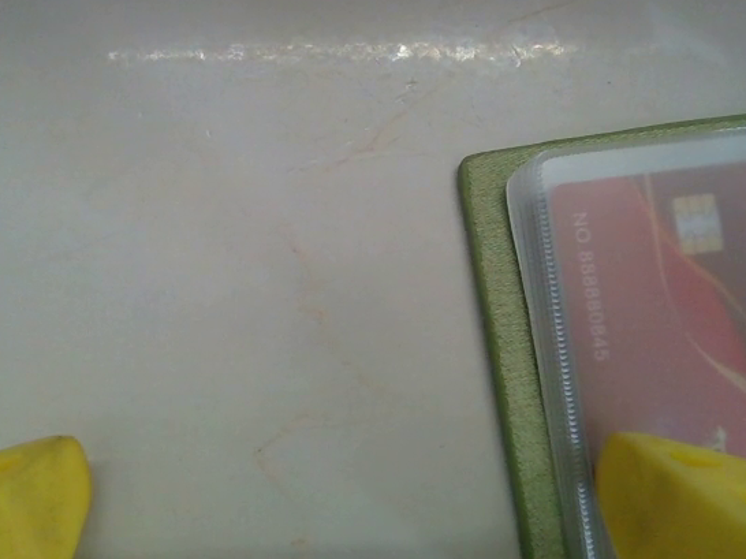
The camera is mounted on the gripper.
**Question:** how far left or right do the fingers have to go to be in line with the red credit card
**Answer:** right by 2.4 in

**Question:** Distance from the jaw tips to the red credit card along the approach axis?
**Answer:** 0.9 in

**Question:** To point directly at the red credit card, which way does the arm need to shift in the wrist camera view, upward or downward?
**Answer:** up

